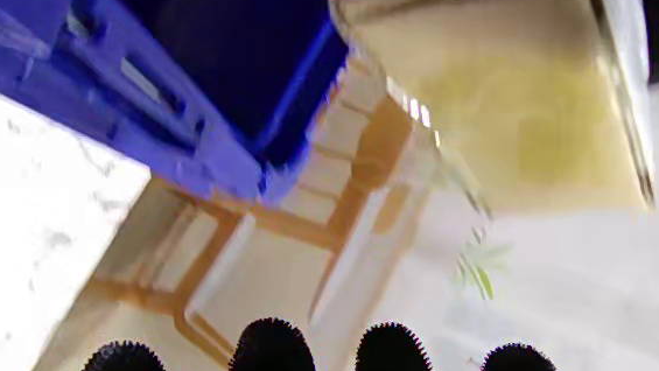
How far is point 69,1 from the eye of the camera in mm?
126

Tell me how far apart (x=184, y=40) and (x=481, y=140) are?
0.20 m

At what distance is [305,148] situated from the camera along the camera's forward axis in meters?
0.30

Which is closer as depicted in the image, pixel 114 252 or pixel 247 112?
pixel 247 112

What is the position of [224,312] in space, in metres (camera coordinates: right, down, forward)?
(-0.106, 0.133, 0.688)

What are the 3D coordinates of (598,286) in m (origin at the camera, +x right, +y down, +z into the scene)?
(0.266, 0.100, 0.595)

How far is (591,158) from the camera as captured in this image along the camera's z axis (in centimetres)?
13.0

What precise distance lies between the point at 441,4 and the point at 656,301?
1.887 feet

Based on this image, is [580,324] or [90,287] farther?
[90,287]

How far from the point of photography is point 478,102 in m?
0.12

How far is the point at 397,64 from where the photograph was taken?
120 millimetres

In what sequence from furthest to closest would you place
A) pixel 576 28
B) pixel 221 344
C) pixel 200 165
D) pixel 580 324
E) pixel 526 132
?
pixel 221 344
pixel 580 324
pixel 200 165
pixel 526 132
pixel 576 28

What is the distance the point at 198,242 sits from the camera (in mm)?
721

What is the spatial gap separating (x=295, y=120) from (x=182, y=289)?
0.45 metres

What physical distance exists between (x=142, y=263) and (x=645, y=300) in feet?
1.71

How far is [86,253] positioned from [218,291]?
0.25 metres

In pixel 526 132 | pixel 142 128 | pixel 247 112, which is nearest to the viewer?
pixel 526 132

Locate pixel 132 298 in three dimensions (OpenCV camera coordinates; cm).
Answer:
(-20.3, 11.9, 70.6)

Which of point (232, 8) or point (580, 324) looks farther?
point (580, 324)

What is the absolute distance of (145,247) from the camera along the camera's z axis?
72.5 cm

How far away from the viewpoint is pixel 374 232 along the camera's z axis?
68.2 cm

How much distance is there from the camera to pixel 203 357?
66.7 cm

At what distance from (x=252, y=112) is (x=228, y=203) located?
446 millimetres
